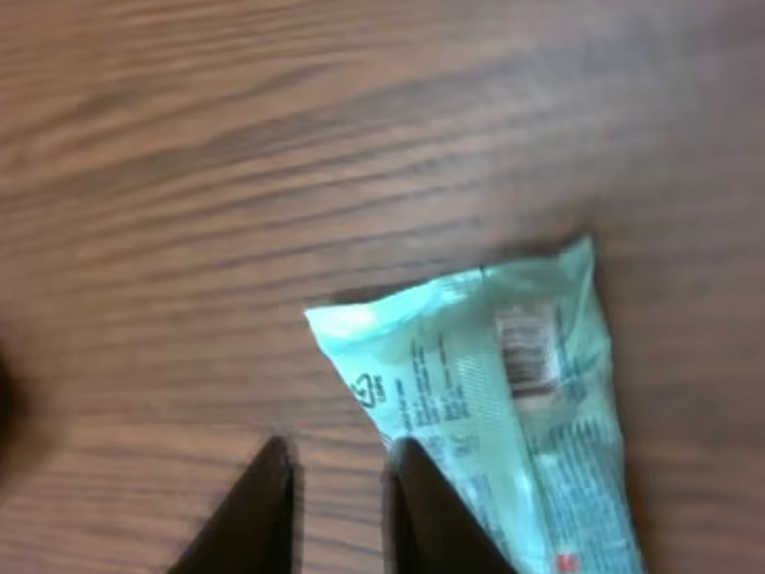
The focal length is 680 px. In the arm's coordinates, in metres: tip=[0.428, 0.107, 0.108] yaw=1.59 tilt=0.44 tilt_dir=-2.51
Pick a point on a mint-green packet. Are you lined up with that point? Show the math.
Mint-green packet: pixel (468, 357)
Going straight down, the gripper lands at: (435, 323)
Offset right in the image ~ 0.010 m
Offset up in the image ~ -0.007 m
Image right, in the arm's axes = (cos(yaw), sin(yaw)) = (cos(1.59), sin(1.59)) = (-0.019, 1.000)
Image up, in the arm's axes = (-sin(yaw), cos(yaw)) = (-1.000, -0.019)
Move = offset right * image right + offset up * image up = 0.010 * (-0.019, 1.000) + (-0.007) * (-1.000, -0.019) = (0.007, 0.010) m
Goal = tip + move = (0.428, 0.107) + (0.007, 0.010) = (0.435, 0.117) m
Length of the move = sqrt(0.007**2 + 0.010**2) = 0.012 m
Lined up (within 0.02 m)? 0.012 < 0.02, so yes
